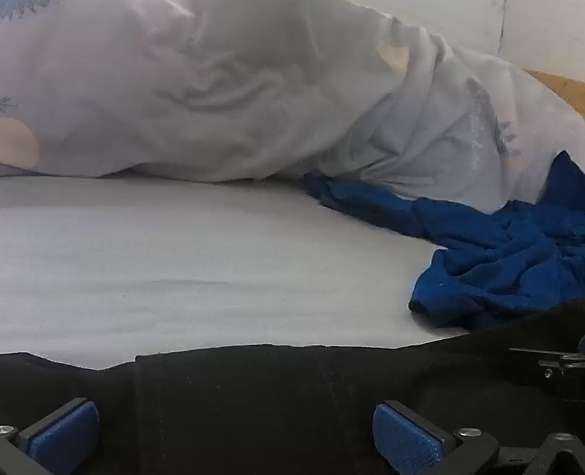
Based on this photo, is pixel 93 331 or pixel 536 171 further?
pixel 536 171

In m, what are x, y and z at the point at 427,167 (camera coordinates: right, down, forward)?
(0.218, -0.117, 0.677)

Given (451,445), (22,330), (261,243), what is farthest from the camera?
(261,243)

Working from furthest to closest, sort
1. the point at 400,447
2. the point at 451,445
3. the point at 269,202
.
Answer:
the point at 269,202 → the point at 400,447 → the point at 451,445

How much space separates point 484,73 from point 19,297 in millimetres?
838

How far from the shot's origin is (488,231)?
50.9 centimetres

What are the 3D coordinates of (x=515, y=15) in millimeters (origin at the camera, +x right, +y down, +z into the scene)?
(804, -818, 1260)

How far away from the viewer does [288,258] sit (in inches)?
13.32

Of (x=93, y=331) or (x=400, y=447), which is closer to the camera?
(x=400, y=447)

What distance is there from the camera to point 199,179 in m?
0.50

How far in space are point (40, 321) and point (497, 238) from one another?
0.49 m

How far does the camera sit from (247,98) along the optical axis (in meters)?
0.51

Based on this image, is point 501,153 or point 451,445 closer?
point 451,445

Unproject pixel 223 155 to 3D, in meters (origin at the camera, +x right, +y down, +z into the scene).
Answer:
(-0.078, -0.096, 0.498)

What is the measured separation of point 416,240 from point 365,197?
0.274 ft

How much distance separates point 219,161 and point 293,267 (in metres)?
0.22

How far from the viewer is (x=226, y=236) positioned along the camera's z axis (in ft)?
1.17

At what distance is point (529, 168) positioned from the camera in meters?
0.71

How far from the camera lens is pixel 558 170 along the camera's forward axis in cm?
70.9

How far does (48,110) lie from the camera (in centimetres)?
40.4

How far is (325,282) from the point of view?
0.31 metres

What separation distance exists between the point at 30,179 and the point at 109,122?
109 mm

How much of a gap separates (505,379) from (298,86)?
18.16 inches
